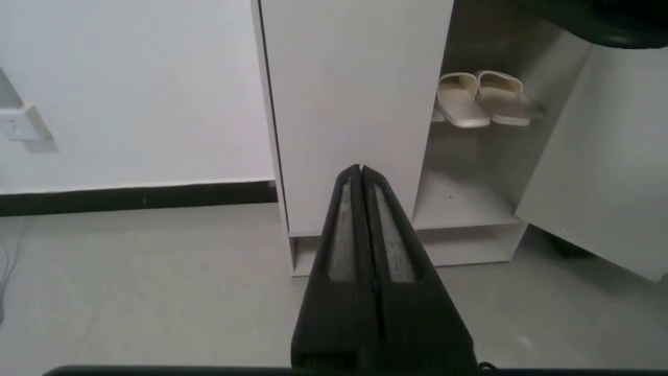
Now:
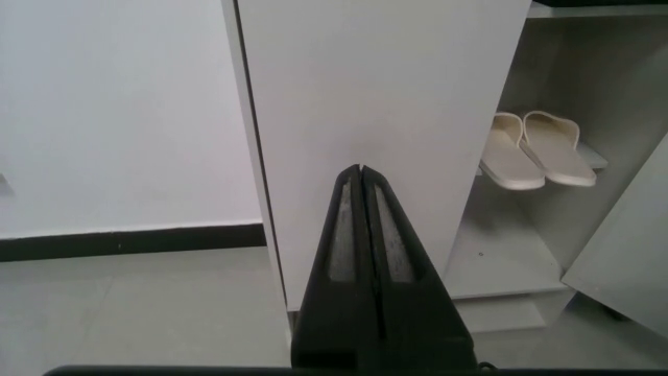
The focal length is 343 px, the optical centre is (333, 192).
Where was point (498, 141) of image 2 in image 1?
[458, 97]
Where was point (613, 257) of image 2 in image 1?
[548, 187]
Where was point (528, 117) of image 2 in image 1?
[482, 77]
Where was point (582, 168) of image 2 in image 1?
[519, 112]
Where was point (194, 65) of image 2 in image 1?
[215, 38]
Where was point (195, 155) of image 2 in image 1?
[213, 117]
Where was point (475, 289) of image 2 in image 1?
[444, 221]
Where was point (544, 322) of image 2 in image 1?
[505, 255]
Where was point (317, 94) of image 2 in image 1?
[316, 43]
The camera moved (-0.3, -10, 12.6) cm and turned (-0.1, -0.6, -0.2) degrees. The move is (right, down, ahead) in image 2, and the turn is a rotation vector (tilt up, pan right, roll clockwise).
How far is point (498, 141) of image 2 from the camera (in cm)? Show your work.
In image 1: (458, 97)
Lens distortion: small
Corrected for the turn = (458, 97) rotated by (0.1, 0.6, 0.2) degrees = (462, 96)
Parallax in y = 96 − 141 = -45 px
Pixels from centre = 96 − 192 = -96 px
Depth = (focal length × move down − pixels from centre × move ahead) ÷ parallax = (343 × (-10) − (-96) × 12.6) ÷ (-45) = (-3430 − (-1209.6)) ÷ (-45) = -2220.4 ÷ (-45) = 49.3 cm
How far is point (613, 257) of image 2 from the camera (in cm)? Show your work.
In image 1: (548, 187)
Lens distortion: small
Corrected for the turn = (548, 187) rotated by (0.1, 0.6, 0.2) degrees = (553, 187)
Parallax in y = 187 − 257 = -70 px
Pixels from centre = 187 − 192 = -5 px
Depth = (focal length × move down − pixels from centre × move ahead) ÷ parallax = (343 × (-10) − (-5) × 12.6) ÷ (-70) = (-3430 − (-63)) ÷ (-70) = -3367 ÷ (-70) = 48.1 cm
